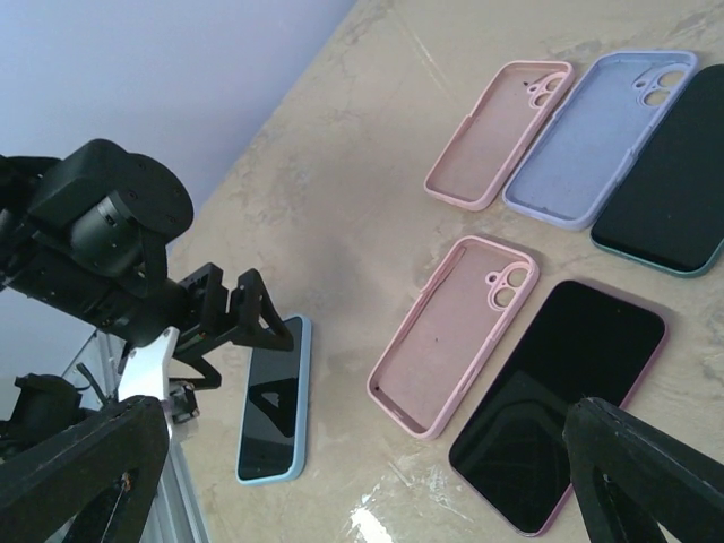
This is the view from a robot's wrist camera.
Say the depth of the empty lavender case near (x=600, y=136). (Unit: cm)
=> Approximately 33.0 centimetres.
depth from camera for the dark green case near (x=666, y=170)
(Unit: cm)
=> Approximately 28.2 centimetres.
Which one is less deep in the scene, the spot at pixel (x=681, y=172) or the spot at pixel (x=415, y=225)?
=> The spot at pixel (x=681, y=172).
Distance from camera to the empty pink case near (x=493, y=136): does it exceed 20 centimetres? Yes or no?
=> Yes.
Tell me the distance from the viewpoint to the spot at pixel (x=704, y=93). (Unit: cm)
=> Approximately 29.0 centimetres.
What's the depth of the spot at pixel (x=696, y=367) in this frame in cm?
=> Approximately 23.4 centimetres.
